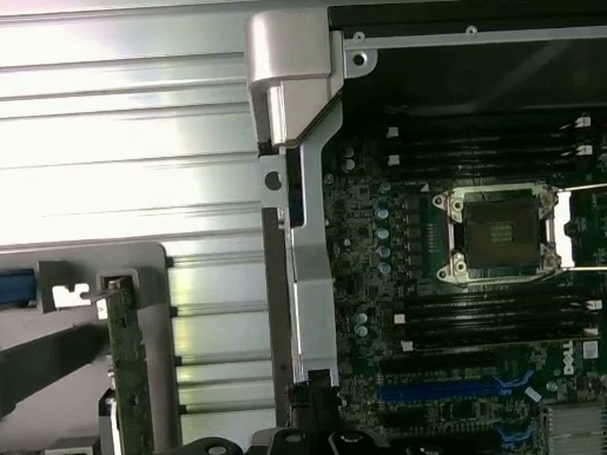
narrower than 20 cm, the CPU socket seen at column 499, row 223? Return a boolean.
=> True
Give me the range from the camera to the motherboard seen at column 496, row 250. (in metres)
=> 0.354 m or so.
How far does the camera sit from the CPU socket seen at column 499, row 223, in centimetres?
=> Approximately 35.3 cm.
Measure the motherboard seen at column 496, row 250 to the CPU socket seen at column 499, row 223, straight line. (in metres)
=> About 0.021 m, straight-line.
